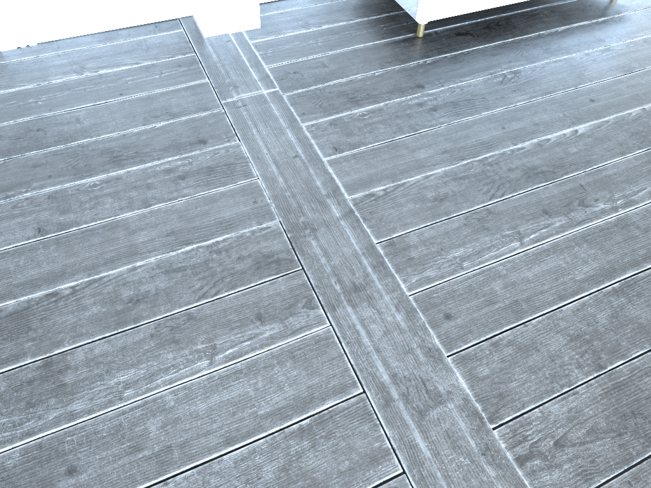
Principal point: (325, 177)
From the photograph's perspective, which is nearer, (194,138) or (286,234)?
(286,234)

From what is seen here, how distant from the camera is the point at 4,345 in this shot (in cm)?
125

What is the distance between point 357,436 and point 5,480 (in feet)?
2.23

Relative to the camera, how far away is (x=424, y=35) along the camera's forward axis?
87.3 inches

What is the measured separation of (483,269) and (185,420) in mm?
800

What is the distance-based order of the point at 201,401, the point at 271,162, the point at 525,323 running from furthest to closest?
the point at 271,162 → the point at 525,323 → the point at 201,401

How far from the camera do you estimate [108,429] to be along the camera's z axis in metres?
1.13

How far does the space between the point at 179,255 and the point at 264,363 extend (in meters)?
0.37

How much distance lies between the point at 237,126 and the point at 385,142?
1.56 ft

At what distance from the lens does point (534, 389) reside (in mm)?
1227

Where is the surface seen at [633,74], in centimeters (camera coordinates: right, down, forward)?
(115, -38, 209)

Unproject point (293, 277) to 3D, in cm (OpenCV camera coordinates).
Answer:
(-8, 25, 140)

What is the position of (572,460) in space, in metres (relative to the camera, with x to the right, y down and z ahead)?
(0.50, 0.57, 1.13)

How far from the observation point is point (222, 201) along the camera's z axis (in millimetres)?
1571

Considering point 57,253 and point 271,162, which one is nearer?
point 57,253

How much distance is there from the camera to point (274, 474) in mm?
1086

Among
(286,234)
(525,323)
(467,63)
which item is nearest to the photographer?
(525,323)

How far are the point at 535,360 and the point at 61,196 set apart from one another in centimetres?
129

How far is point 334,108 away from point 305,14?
0.62m

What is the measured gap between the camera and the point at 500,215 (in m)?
1.58

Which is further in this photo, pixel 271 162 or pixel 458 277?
pixel 271 162

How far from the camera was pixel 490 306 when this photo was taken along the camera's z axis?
4.49 ft

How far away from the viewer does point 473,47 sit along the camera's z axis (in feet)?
7.13
